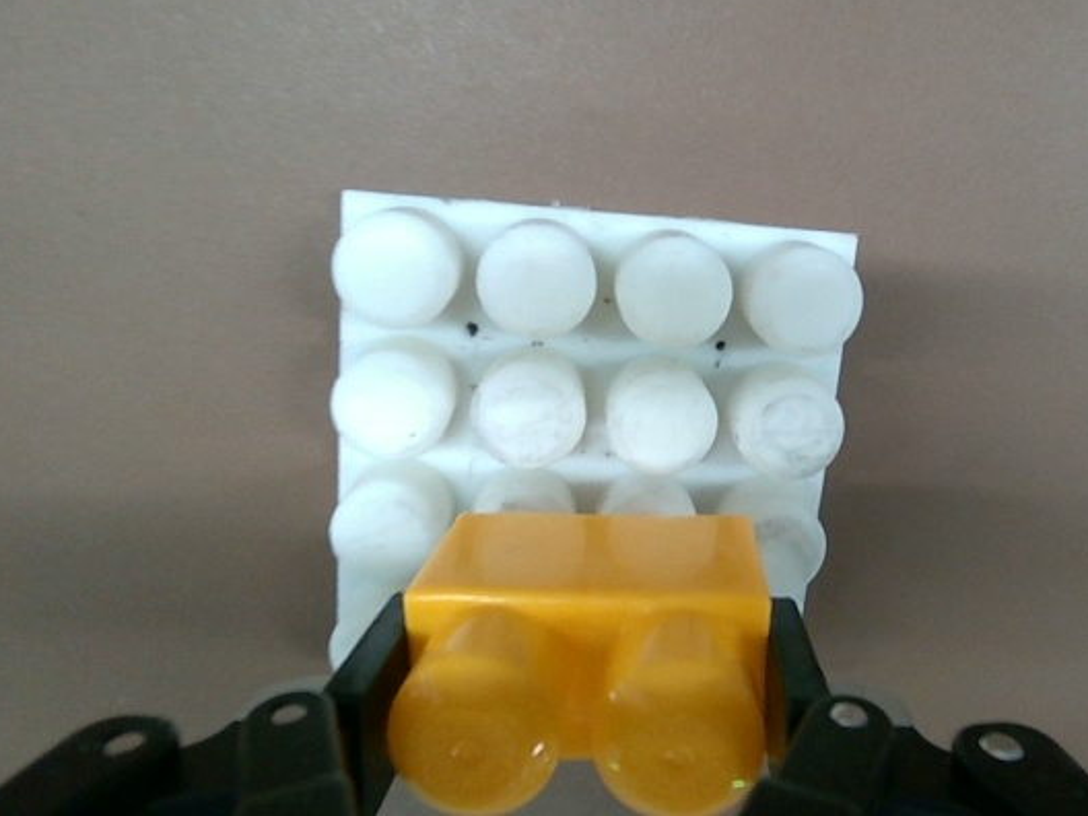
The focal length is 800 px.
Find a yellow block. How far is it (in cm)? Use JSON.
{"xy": [602, 639], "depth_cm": 13.4}
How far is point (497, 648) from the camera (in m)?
0.125
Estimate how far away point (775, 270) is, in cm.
18.2
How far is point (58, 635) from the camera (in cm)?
20.9
